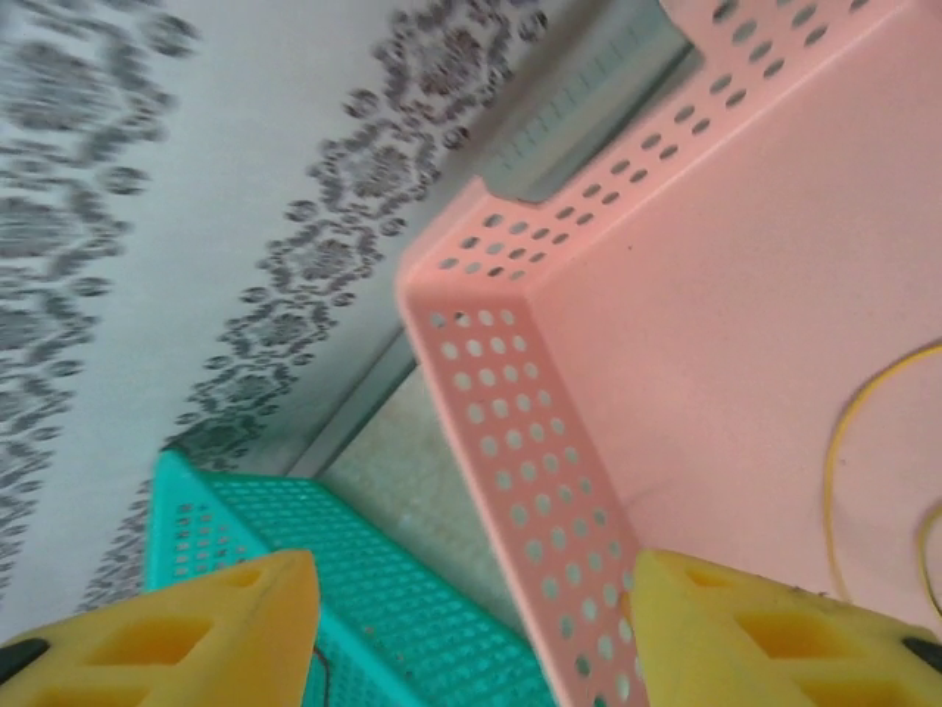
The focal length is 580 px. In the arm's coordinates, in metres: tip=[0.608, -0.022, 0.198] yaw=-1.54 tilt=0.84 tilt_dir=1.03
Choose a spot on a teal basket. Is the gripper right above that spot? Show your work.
Teal basket: at (404, 641)
Going straight down, the gripper lands at: (786, 436)
Gap right in the image ≈ -0.144 m
Gap up in the image ≈ -0.105 m
Image right, in the arm's axes = (cos(yaw), sin(yaw)) = (cos(-1.54), sin(-1.54)) = (0.031, -1.000)
Image up, in the arm's axes = (-sin(yaw), cos(yaw)) = (1.000, 0.031)
Move = gap right × image right + gap up × image up = -0.144 × (0.031, -1.000) + (-0.105) × (1.000, 0.031) = (-0.109, 0.141) m
Goal = tip + move = (0.608, -0.022) + (-0.109, 0.141) = (0.499, 0.119) m
Length of the move = √((-0.109)² + 0.141²) = 0.178 m
Lined up (within 0.02 m)? 0.178 ≥ 0.02, so no
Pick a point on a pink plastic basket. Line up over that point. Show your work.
Pink plastic basket: at (645, 345)
Going straight down, the gripper lands at: (786, 436)
Gap right in the image ≈ -0.058 m
Gap up in the image ≈ 0.035 m
Image right, in the arm's axes = (cos(yaw), sin(yaw)) = (cos(-1.54), sin(-1.54)) = (0.031, -1.000)
Image up, in the arm's axes = (-sin(yaw), cos(yaw)) = (1.000, 0.031)
Move = gap right × image right + gap up × image up = -0.058 × (0.031, -1.000) + 0.035 × (1.000, 0.031) = (0.033, 0.059) m
Goal = tip + move = (0.608, -0.022) + (0.033, 0.059) = (0.641, 0.037) m
Length of the move = √(0.033² + 0.059²) = 0.068 m
Lined up before the move (within 0.02 m)? 0.068 ≥ 0.02, so no
